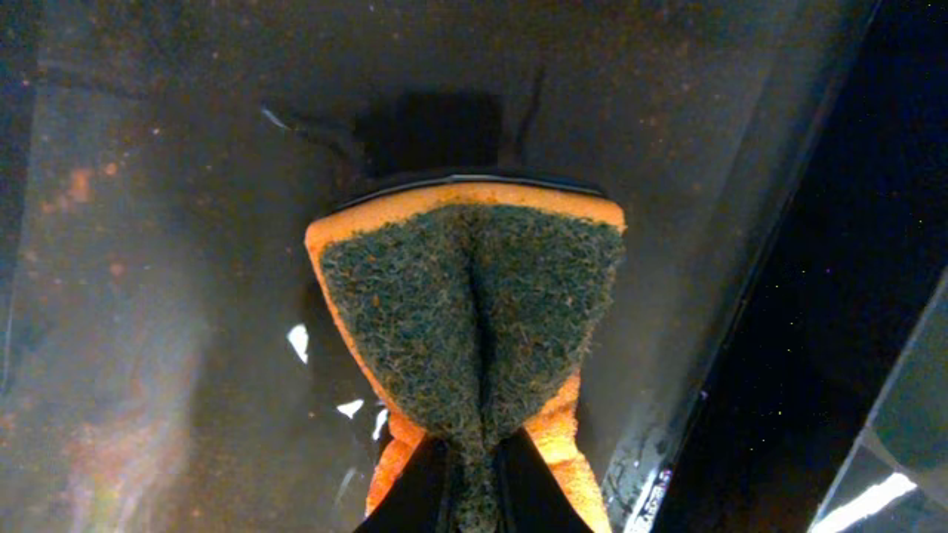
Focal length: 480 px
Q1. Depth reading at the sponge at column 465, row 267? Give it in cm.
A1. 8.4

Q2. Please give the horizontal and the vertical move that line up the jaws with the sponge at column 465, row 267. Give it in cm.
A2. 0.1 left; 3.5 up

